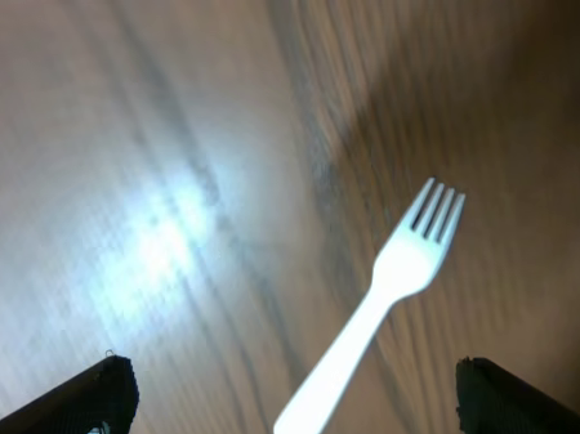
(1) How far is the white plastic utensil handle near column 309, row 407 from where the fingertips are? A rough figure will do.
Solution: About 14 cm from the white plastic utensil handle near column 309, row 407.
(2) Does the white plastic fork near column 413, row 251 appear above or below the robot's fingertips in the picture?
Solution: The white plastic fork near column 413, row 251 appears above the robot's fingertips in the picture.
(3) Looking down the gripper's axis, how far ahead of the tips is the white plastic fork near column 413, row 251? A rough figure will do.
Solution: Around 9 cm forward.
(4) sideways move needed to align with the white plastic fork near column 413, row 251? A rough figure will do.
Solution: 5 cm to the right.
